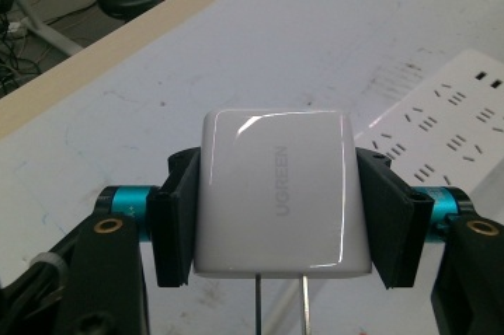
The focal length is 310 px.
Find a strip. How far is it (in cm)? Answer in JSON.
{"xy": [456, 122], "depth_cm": 24.7}
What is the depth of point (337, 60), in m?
0.337
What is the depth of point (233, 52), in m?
0.354
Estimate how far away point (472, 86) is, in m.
0.267
